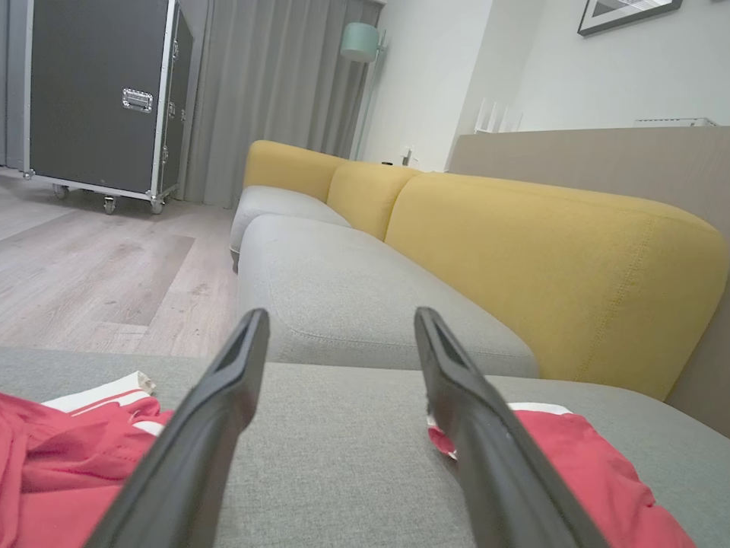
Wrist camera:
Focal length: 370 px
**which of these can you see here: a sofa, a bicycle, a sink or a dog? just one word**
sofa

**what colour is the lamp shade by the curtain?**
the lamp shade is a pale mint green.

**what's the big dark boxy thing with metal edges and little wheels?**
it's a wheeled flight case, the kind used for moving equipment.

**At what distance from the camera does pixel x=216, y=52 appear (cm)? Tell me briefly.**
It's roughly 302.9 cm from the lens.

